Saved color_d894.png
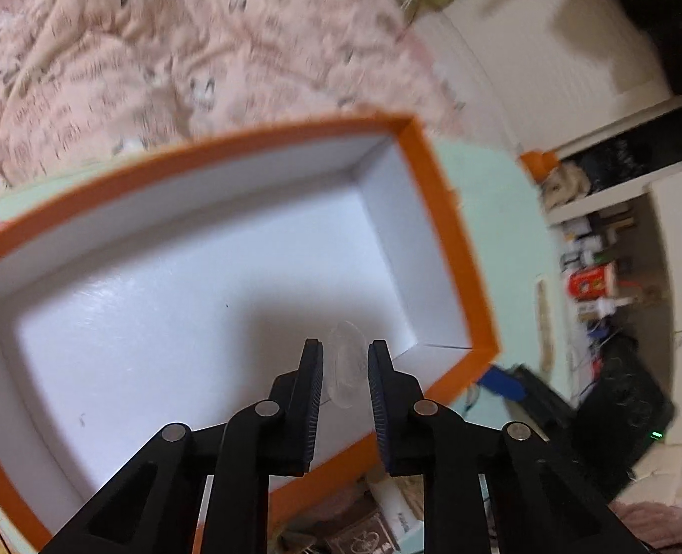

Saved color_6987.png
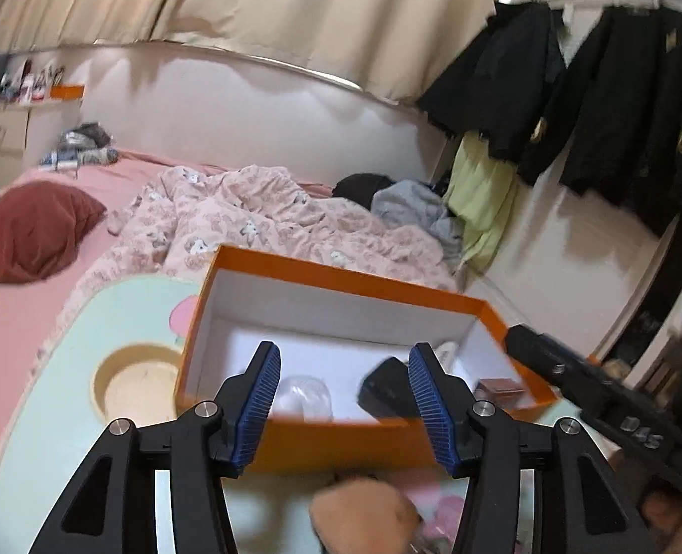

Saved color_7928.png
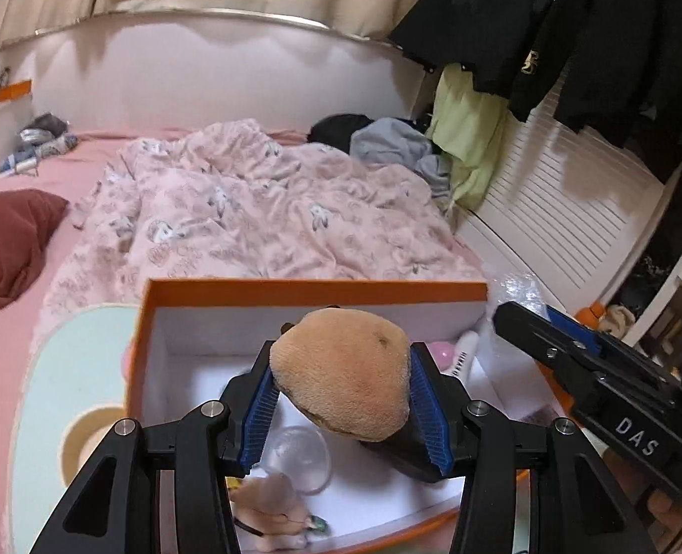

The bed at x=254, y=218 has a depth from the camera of sixty-five centimetres.
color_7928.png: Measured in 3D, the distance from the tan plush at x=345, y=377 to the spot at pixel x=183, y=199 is fifty-three centimetres.
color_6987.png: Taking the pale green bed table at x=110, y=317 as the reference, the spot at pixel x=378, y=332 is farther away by eight centimetres.
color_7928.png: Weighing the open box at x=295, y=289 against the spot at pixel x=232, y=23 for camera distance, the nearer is the open box at x=295, y=289.
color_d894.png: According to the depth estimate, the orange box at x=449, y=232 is fifteen centimetres from the camera.
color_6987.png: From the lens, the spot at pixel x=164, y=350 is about nineteen centimetres away.
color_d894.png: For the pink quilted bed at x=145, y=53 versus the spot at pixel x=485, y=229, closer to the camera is the spot at pixel x=485, y=229.
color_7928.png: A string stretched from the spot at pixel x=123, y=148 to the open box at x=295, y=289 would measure ninety-one centimetres.
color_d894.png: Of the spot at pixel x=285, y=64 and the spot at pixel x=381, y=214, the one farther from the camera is the spot at pixel x=285, y=64.
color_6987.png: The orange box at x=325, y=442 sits twelve centimetres from the camera.
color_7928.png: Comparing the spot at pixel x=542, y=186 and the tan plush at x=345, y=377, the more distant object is the spot at pixel x=542, y=186.
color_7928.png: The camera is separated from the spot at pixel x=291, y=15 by eighty-six centimetres.
